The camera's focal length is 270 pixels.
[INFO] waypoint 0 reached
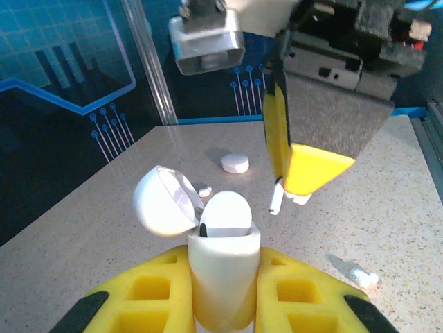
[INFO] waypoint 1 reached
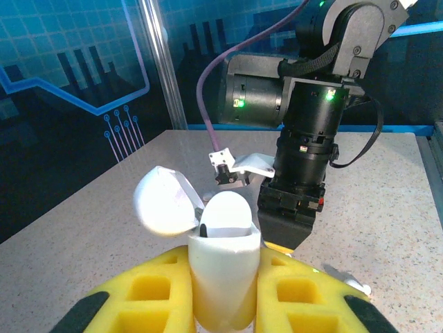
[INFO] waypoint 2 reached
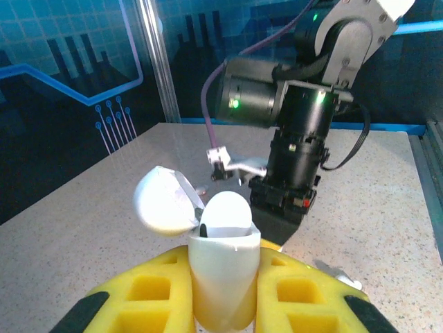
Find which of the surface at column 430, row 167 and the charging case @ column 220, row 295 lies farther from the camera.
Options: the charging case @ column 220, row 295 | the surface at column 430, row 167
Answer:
the surface at column 430, row 167
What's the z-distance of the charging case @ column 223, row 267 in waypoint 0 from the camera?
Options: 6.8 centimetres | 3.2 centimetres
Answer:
6.8 centimetres
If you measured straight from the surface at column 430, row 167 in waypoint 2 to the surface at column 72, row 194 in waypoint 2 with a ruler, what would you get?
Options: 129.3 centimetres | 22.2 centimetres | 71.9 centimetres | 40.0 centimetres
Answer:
71.9 centimetres
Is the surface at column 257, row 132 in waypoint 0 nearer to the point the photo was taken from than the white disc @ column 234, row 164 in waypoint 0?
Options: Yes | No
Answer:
No
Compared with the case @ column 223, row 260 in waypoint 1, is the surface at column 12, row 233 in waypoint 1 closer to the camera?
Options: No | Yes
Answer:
No
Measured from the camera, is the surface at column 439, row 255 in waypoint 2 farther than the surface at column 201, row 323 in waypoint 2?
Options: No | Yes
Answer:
Yes
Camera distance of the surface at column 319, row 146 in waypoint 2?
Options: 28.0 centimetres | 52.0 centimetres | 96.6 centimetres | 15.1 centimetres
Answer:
28.0 centimetres
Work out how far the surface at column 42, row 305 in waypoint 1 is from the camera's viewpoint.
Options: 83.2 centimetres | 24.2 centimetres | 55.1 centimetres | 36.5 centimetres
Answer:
36.5 centimetres
